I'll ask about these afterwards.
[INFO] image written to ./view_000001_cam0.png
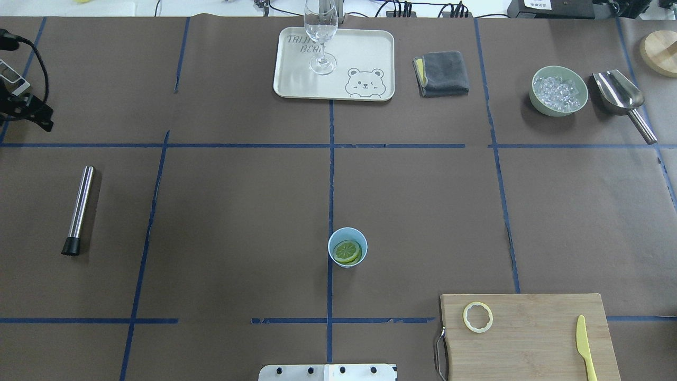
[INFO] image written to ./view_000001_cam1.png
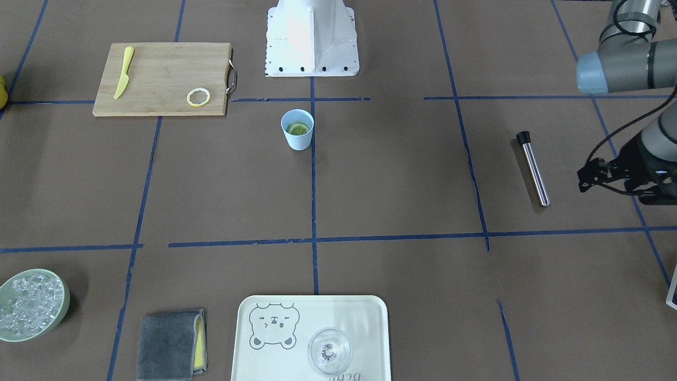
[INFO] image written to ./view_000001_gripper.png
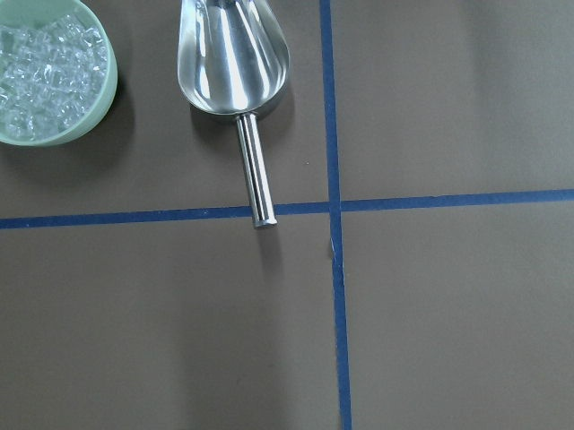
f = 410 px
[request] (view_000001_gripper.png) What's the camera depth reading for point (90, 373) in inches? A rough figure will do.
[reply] 15 in
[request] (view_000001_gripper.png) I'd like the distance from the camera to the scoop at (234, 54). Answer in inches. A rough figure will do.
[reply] 14 in
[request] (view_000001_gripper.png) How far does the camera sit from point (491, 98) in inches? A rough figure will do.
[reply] 15 in
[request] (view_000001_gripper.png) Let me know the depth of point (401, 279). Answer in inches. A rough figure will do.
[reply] 14 in
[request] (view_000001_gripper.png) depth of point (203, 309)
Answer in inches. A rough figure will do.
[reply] 15 in
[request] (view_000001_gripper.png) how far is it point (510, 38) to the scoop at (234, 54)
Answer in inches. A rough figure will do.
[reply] 10 in
